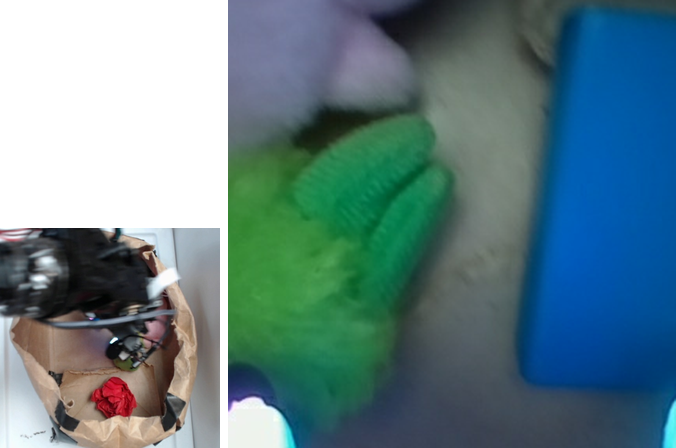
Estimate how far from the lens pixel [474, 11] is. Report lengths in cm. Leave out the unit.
9.8
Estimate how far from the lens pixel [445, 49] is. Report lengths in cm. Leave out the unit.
9.8
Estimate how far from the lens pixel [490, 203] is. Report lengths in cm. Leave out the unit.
10.0
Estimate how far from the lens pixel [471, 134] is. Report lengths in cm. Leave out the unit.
9.9
